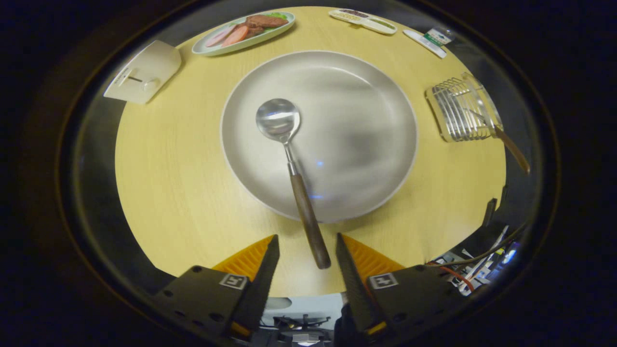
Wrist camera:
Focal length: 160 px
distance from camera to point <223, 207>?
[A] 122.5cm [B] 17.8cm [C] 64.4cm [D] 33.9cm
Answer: B
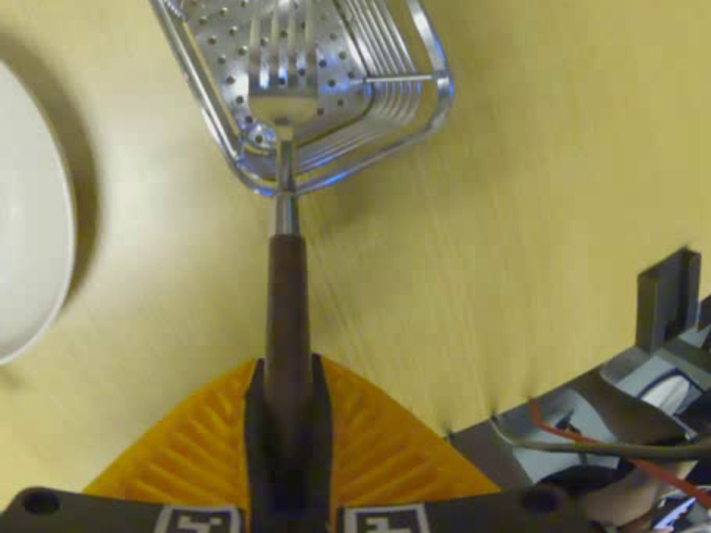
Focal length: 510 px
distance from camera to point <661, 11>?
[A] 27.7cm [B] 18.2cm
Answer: A
